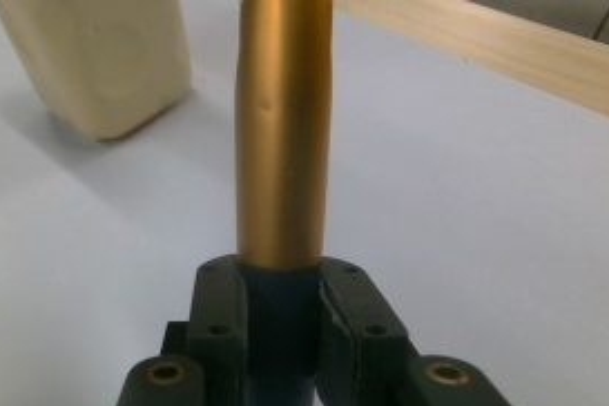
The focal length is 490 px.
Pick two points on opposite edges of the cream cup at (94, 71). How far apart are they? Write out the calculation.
True size ≈ 9.2 cm
Edge pixels: (27, 71), (190, 71)
Apparent size = 190 - 27 = 163 px
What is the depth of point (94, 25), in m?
0.23
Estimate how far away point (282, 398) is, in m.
0.08
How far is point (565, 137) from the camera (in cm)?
24.8
